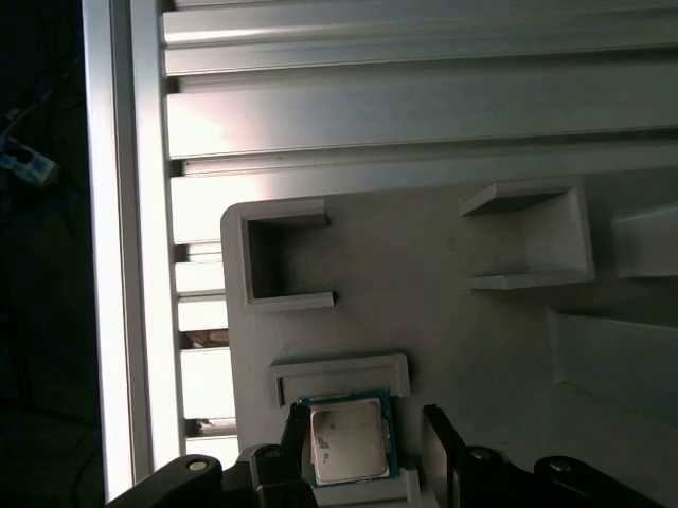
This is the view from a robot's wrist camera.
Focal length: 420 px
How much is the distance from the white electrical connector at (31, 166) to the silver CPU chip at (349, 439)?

1174 millimeters

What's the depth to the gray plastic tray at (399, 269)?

186 millimeters

